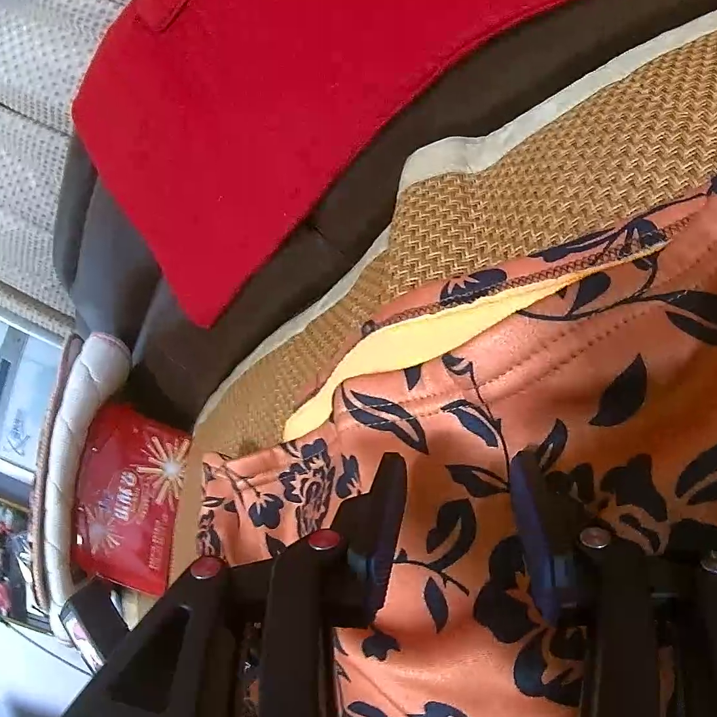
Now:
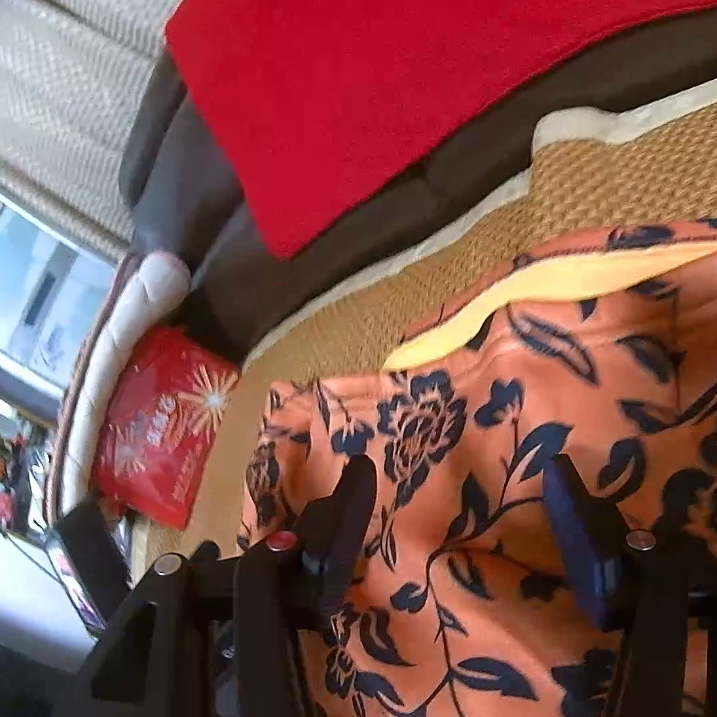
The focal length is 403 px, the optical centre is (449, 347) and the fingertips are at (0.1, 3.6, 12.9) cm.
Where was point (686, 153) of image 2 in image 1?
[540, 171]
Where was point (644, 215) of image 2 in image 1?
[494, 251]
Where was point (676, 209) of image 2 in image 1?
[524, 240]
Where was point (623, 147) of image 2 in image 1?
[483, 174]
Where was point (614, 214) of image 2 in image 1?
[464, 256]
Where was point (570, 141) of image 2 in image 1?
[428, 180]
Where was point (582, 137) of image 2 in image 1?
[440, 173]
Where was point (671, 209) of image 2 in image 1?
[519, 240]
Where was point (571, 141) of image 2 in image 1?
[430, 180]
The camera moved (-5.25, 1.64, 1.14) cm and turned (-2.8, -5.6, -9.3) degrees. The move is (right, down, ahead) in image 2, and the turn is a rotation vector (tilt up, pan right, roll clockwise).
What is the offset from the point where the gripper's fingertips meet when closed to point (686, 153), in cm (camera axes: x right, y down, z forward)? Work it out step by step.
Match in image 1: (540, 171)
Lens distortion: too large to triangulate
Estimated depth ≈ 21.7 cm
Right of the camera ≈ 16.2 cm
Down from the camera ≈ -13.3 cm
From the fingertips = (right, down, depth) - fingertips = (16.2, -13.3, 21.7) - (0.1, 3.6, 12.9) = (16.1, -16.9, 8.8) cm
Between the fingers? no
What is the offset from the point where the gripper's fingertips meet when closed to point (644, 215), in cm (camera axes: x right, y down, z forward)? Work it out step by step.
Match in image 1: (494, 251)
Lens distortion: too large to triangulate
Estimated depth ≈ 21.7 cm
Right of the camera ≈ 12.0 cm
Down from the camera ≈ -8.1 cm
From the fingertips = (right, down, depth) - fingertips = (12.0, -8.1, 21.7) - (0.1, 3.6, 12.9) = (11.9, -11.7, 8.8) cm
Between the fingers? no
